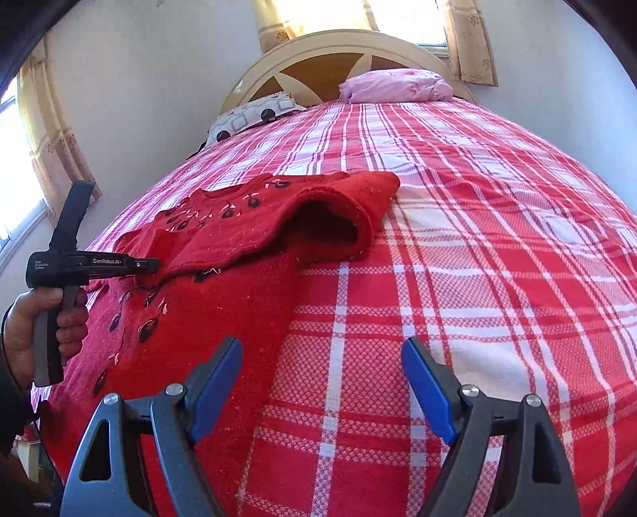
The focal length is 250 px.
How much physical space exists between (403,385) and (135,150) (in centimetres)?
218.2

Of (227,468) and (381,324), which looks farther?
(381,324)

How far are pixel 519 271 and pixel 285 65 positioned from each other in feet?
5.902

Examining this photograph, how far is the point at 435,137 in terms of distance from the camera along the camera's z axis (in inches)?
16.58

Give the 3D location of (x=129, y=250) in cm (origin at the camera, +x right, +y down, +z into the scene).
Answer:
(-36.1, -4.5, 35.6)

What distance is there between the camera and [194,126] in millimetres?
1608

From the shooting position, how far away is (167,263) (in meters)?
0.262

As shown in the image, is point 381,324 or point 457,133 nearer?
point 381,324

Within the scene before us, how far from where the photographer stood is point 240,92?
136.6 centimetres

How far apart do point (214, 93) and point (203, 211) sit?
1784mm

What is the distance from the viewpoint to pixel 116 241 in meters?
0.393

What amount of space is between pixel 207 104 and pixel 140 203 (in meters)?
1.406

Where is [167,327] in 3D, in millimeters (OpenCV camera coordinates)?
(-132, 46, 177)

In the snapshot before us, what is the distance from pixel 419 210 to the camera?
233 mm

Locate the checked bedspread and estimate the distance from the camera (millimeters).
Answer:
[478,259], 162 millimeters

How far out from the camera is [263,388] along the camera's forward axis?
12.0 centimetres

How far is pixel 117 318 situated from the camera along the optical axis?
218 mm

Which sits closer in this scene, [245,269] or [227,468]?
[227,468]

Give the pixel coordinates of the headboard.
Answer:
(319, 52)
